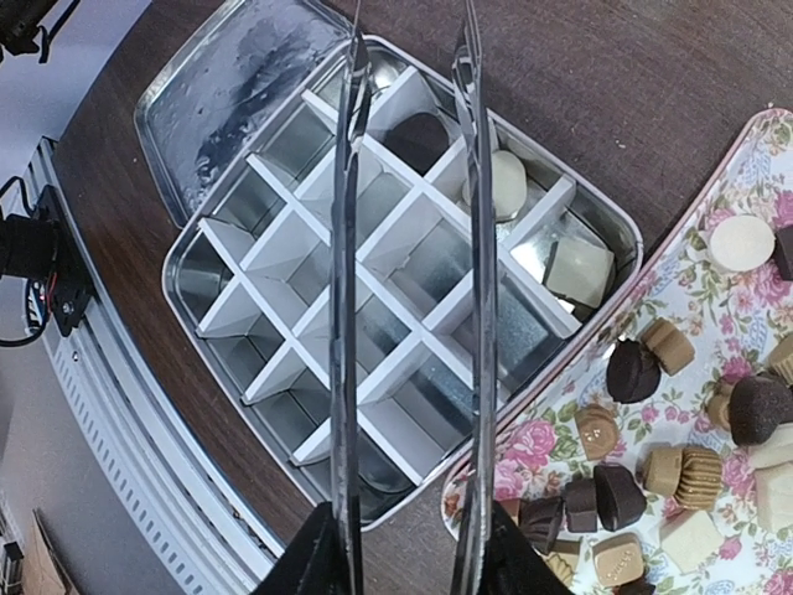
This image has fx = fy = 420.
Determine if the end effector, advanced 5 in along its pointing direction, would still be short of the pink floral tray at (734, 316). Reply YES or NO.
NO

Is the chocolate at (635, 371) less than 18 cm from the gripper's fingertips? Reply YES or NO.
YES

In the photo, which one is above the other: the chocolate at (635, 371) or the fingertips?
The chocolate at (635, 371) appears above the fingertips in the photo.

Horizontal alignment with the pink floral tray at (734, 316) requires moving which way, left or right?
Hmm, right.

